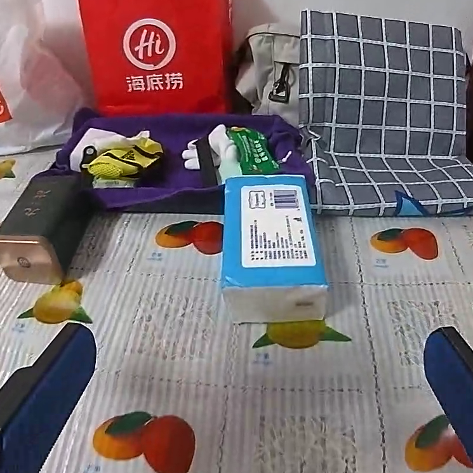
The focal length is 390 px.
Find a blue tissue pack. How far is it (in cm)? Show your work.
Location: (272, 264)
Opposite edges: (222, 249), (318, 247)
Apparent size = √((318 − 222)² + (249 − 247)²) = 96 px
True size ≈ 8.6 cm
Depth = focal length × true size ÷ apparent size = 390 × 8.6 ÷ 96 = 34.9 cm
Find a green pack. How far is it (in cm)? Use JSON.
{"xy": [254, 152], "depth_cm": 51.5}
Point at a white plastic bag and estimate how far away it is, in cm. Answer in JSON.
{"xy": [18, 98], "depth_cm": 51.1}
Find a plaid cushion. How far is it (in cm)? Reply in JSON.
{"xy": [381, 86], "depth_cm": 53.3}
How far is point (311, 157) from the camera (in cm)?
52.0
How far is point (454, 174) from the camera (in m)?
0.511
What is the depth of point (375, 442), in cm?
26.0
